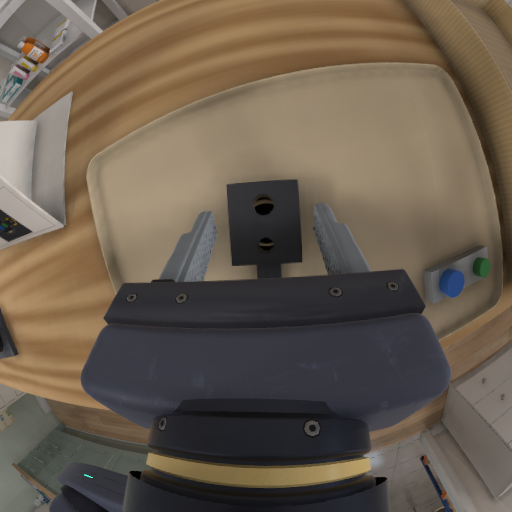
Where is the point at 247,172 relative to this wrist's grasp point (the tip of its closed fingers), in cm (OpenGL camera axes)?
(-1.3, 4.4, -2.6)

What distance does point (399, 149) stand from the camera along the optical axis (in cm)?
17.3

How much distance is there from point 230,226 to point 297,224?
0.146ft

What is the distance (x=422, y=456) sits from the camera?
43.62 inches

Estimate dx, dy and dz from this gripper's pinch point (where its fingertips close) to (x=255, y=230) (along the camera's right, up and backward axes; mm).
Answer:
(-6, -9, 8)

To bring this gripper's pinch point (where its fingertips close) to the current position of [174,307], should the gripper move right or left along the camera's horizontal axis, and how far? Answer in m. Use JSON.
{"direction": "left", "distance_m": 0.032}

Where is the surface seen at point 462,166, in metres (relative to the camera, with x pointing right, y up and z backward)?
(0.220, 0.095, -0.166)

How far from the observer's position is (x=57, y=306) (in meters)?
0.232

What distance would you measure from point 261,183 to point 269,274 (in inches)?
2.95

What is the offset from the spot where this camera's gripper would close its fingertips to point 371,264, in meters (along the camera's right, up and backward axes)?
(0.096, -0.033, -0.027)

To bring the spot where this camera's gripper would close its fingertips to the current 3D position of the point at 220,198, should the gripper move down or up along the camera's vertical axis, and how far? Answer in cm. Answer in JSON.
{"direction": "up", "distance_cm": 2.3}

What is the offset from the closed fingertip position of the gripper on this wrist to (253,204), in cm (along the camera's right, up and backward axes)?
(-0.7, 0.9, 0.5)

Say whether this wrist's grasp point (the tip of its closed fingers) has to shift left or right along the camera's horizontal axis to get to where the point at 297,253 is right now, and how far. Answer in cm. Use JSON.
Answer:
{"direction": "right", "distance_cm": 2.2}

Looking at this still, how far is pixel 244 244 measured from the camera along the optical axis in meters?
0.156

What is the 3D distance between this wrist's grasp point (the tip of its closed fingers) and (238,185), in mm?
29

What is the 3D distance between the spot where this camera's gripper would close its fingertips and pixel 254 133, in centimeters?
8.3

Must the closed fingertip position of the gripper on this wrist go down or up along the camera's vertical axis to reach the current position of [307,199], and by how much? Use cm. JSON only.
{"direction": "up", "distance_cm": 2.1}

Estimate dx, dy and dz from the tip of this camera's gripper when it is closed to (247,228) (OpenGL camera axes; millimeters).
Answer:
(-11, -8, 8)

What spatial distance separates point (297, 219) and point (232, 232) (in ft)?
0.145

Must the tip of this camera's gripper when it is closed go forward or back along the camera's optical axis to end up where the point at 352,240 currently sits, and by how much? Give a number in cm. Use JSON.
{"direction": "back", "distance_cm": 4.8}
